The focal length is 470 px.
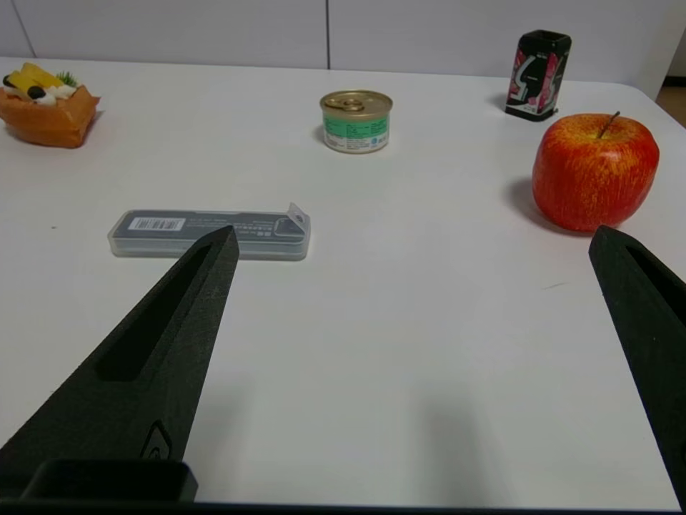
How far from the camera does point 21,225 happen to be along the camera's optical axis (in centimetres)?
34.4

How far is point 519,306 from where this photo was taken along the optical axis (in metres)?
0.267

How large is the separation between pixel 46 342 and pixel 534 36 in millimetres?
468

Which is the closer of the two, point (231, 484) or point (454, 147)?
point (231, 484)

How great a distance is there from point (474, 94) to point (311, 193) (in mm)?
273

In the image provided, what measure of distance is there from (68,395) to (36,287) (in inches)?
10.36

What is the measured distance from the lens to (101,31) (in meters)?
0.630

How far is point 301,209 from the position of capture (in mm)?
352

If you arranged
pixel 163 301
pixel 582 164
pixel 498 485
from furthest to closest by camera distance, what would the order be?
pixel 582 164 → pixel 498 485 → pixel 163 301

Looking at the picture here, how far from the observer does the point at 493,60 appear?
568mm

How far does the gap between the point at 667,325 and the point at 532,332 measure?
17.9 cm

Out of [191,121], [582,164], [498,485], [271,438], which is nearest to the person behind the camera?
[498,485]

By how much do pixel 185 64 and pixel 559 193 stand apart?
1.776ft

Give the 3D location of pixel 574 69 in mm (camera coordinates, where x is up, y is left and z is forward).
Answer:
(237, -291, 563)

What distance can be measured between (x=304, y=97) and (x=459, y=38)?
0.686 feet

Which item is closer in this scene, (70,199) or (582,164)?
(582,164)

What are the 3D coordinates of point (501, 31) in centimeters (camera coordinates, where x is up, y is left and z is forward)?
(27.2, -19.2, 54.7)

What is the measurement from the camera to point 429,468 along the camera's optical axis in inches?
7.65

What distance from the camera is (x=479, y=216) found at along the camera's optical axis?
0.339 meters

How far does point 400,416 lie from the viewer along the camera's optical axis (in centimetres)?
21.4

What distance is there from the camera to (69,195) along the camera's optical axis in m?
0.373

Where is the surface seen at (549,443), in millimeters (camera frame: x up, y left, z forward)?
(-83, -92, 199)

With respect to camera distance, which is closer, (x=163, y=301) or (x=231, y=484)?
(x=163, y=301)
